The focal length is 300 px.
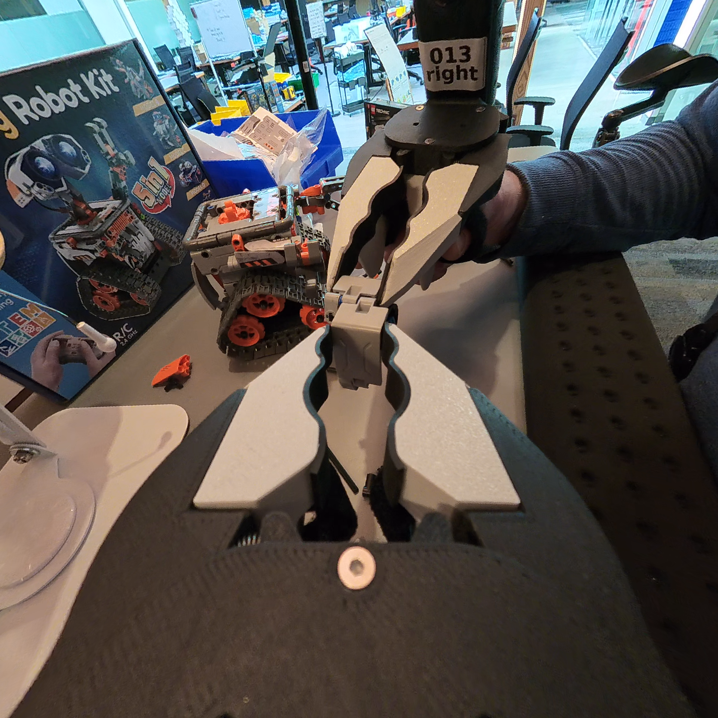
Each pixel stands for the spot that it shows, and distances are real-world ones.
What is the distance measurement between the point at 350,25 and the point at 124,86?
5.823 meters

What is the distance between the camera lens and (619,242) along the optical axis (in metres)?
0.301

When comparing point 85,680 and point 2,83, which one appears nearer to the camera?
point 85,680

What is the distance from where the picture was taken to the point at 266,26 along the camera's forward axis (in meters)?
4.388

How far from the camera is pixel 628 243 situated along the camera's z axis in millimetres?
304

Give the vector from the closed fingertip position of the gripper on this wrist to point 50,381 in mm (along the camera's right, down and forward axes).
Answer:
(-304, 37, 146)

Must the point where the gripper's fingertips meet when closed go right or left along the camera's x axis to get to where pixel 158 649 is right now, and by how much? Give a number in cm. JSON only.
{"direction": "left", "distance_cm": 2.7}

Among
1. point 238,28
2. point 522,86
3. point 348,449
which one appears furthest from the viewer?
point 238,28

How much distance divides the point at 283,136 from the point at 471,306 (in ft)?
1.582

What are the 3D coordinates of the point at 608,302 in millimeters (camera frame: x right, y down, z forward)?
(222, -50, 267)

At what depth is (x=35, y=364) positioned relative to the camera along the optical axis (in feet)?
0.934

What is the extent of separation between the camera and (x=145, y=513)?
0.061m

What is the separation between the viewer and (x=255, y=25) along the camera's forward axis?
171.00 inches

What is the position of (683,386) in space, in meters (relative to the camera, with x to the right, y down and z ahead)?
(0.232, 0.020, 0.216)

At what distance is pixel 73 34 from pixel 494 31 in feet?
23.765

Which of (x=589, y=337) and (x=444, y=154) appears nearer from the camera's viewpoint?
(x=444, y=154)

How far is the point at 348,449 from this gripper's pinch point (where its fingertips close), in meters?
0.125

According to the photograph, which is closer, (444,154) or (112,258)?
(444,154)

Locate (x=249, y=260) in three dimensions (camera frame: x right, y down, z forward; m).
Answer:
(-0.090, -0.081, 0.250)

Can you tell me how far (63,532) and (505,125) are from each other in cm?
41.2

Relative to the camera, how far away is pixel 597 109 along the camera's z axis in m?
2.922

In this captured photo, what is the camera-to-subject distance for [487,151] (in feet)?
0.578

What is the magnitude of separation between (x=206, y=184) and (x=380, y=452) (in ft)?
1.396

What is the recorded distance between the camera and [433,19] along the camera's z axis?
0.532 ft

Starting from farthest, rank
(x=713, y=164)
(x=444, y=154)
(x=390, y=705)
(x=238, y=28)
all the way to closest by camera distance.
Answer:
(x=238, y=28) → (x=713, y=164) → (x=444, y=154) → (x=390, y=705)

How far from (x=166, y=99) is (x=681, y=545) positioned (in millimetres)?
593

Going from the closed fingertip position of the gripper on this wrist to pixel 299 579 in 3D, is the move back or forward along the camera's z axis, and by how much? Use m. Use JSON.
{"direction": "back", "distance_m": 0.104}
